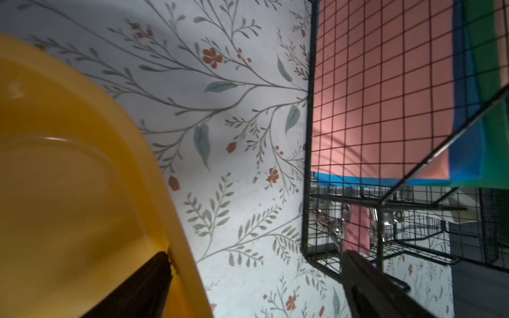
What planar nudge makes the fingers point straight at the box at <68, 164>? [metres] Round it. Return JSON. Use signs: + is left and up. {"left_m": 0.10, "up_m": 0.04}
